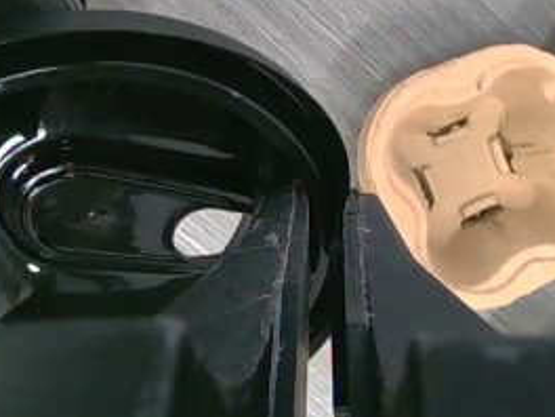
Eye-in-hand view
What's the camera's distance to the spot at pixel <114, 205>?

Around 0.155 m

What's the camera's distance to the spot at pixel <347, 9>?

Around 0.397 m

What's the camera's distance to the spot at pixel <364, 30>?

Around 0.399 m

